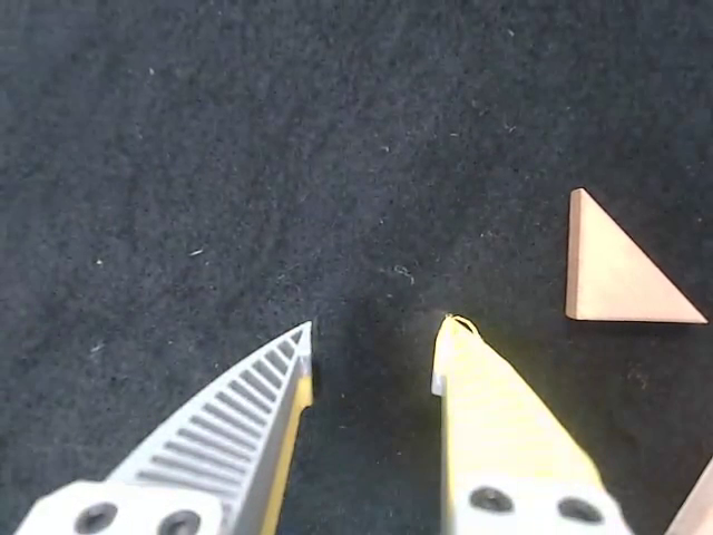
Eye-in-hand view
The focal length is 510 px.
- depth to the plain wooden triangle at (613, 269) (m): 0.14
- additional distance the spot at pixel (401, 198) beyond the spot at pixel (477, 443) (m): 0.05
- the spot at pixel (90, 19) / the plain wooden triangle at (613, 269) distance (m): 0.16
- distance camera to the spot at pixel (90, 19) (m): 0.14
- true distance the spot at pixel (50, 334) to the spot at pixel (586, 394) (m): 0.15
